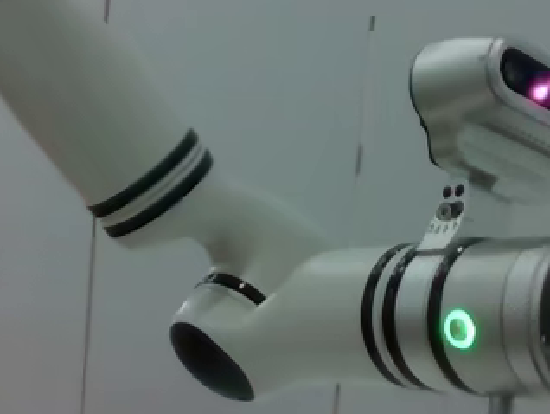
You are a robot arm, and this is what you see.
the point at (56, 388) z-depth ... 142.5 centimeters
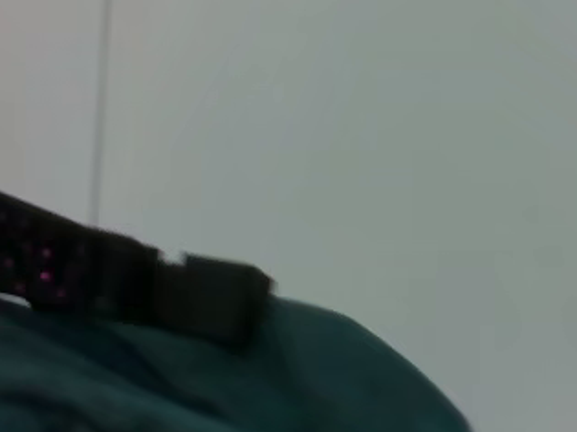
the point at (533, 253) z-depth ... 48.7 centimeters
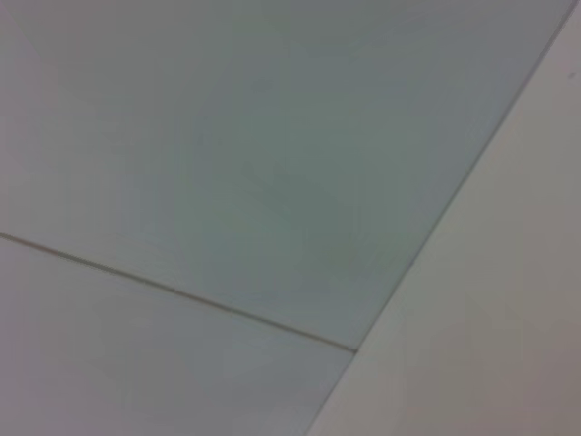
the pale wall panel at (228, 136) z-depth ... 41.0 centimeters
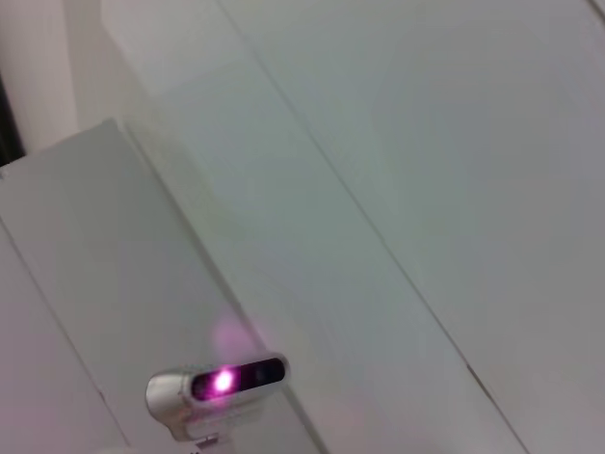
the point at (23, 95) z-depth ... 216.3 centimeters
